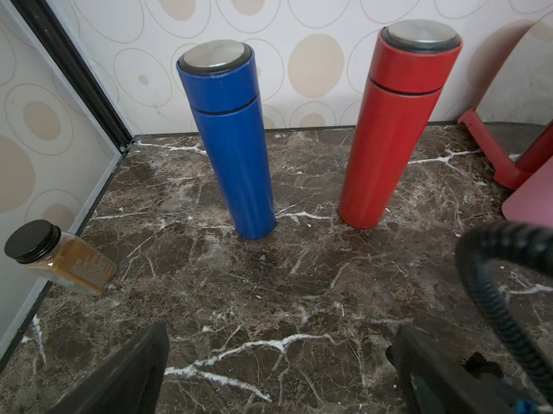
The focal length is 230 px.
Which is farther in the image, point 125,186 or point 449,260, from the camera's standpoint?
point 125,186

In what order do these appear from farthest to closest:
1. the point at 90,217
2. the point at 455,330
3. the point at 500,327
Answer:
1. the point at 90,217
2. the point at 455,330
3. the point at 500,327

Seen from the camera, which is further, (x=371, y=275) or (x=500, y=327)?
(x=371, y=275)

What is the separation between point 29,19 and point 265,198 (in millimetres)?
448

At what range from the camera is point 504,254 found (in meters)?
0.051

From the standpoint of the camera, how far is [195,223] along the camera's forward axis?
366mm

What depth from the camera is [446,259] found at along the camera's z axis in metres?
0.304

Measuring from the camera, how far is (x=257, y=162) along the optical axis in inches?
9.62

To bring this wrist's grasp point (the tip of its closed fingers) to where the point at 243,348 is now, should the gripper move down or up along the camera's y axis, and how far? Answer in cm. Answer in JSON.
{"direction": "down", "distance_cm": 9.9}

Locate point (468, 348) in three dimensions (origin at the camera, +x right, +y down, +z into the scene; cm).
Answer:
(20.6, 14.2, 24.7)

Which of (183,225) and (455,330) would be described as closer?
(455,330)

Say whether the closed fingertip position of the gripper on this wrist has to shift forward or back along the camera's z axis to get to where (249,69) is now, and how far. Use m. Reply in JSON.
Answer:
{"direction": "forward", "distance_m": 0.088}

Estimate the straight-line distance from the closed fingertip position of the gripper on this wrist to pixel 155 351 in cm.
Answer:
4.7

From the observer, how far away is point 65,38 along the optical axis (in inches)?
15.41

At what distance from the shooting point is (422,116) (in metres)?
0.206

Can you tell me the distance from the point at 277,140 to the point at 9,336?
496 mm

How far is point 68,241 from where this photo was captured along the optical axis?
0.263m

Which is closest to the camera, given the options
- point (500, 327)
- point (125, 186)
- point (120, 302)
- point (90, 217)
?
point (500, 327)

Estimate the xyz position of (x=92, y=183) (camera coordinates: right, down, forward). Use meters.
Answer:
(-0.376, -0.045, 0.479)

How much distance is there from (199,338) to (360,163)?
10.38 inches

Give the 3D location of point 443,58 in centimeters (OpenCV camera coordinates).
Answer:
(12.3, -10.3, 16.9)

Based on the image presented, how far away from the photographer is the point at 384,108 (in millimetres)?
204

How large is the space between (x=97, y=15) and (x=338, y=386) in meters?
0.598

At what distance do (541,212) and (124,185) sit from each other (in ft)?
2.065

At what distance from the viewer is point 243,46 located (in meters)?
0.190

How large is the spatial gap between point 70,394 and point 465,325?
13.44 inches

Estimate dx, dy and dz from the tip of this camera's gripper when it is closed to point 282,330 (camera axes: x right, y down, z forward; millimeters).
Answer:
(6, 84, 174)
